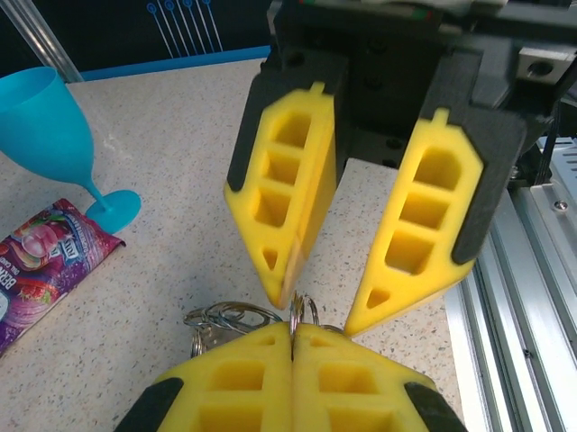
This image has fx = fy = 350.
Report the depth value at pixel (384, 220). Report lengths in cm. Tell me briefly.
About 9.3 cm from the camera.
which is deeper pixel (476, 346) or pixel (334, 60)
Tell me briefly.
Pixel (476, 346), I'd say.
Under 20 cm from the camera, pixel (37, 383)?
No.
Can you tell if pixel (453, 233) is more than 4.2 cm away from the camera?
Yes.
